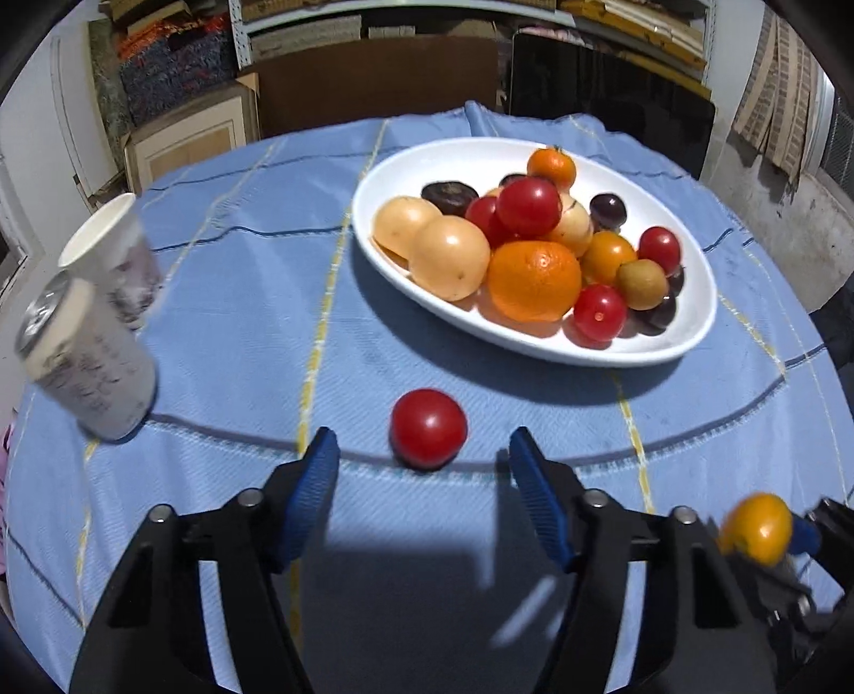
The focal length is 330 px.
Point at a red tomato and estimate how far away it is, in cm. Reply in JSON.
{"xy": [428, 427], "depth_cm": 11.5}
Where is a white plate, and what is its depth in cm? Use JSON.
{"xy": [688, 330], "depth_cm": 13.6}
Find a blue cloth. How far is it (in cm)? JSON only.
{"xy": [239, 330], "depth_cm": 17.2}
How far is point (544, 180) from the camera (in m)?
0.130
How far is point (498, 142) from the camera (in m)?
0.258
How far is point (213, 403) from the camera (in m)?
0.145
